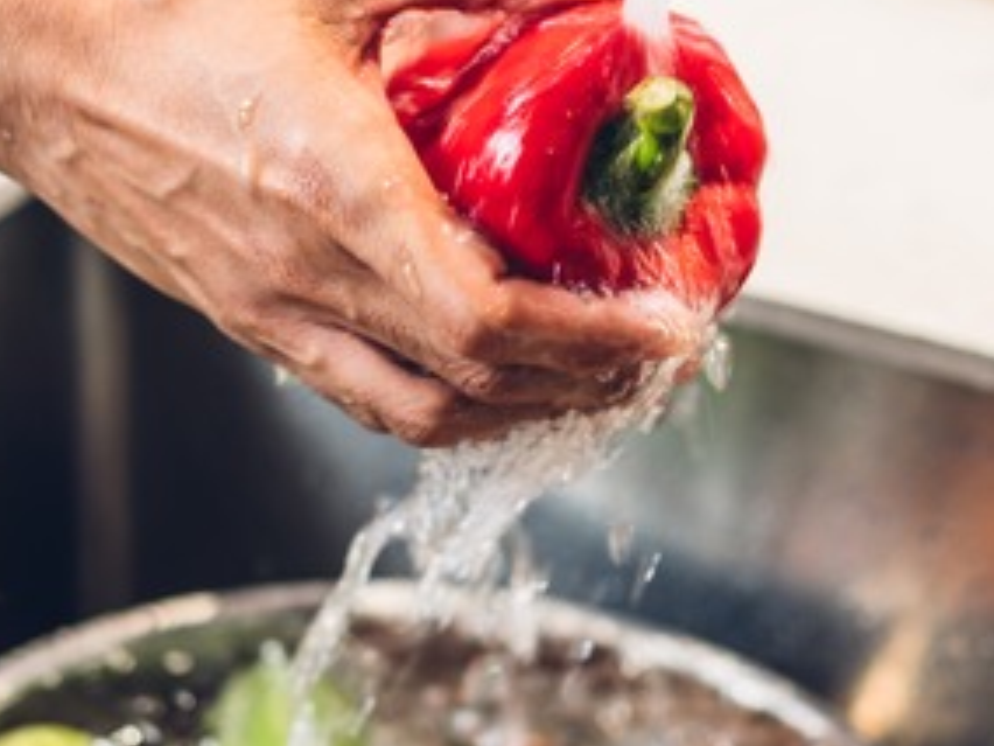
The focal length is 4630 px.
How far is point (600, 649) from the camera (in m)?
1.27
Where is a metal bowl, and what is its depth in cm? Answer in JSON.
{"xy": [414, 709], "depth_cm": 124.3}
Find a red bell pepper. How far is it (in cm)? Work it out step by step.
Position in the image: (593, 148)
Edges: (400, 68), (757, 222)
Size in pixels = √((757 - 400)² + (222 - 68)²) = 389 px
Physical size ≈ 8.5 cm
Distance = focal length · physical size / size in pixels = 4630 · 8.5 / 389 = 101.2 cm
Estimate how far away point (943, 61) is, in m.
1.38
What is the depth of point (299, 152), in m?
0.99
